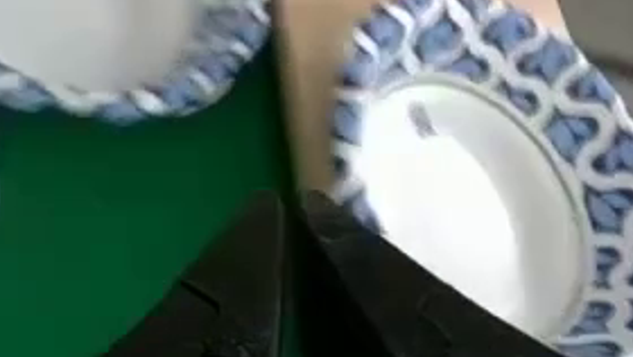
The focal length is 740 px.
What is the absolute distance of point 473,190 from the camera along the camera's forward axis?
0.359 metres

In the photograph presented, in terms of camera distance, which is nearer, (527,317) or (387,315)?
(387,315)

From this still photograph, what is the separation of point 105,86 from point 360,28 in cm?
11.6

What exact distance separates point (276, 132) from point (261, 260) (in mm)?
294

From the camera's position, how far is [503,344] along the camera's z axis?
6.7 cm

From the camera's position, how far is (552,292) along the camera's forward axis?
14.19 inches

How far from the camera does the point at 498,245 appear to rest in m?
0.354

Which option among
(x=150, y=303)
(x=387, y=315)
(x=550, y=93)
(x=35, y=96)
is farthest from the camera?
(x=550, y=93)

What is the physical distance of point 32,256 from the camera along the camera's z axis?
29.2cm

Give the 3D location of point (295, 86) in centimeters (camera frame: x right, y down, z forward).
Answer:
(-1.1, -4.2, 33.4)

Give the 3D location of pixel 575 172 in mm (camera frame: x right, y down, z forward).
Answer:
(126, -4, 382)

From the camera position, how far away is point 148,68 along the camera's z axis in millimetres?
339

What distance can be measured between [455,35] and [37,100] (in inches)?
7.54

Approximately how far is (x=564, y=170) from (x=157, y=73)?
20.7 centimetres

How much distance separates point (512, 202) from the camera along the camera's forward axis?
14.51 inches

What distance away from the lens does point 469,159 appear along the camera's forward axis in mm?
365

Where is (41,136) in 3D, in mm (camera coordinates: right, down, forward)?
(-120, -18, 312)

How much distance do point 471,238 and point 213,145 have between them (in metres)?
0.126

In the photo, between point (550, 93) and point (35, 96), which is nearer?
point (35, 96)

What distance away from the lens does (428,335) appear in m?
0.069

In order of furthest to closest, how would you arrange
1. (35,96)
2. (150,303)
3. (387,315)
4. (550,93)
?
(550,93), (150,303), (35,96), (387,315)
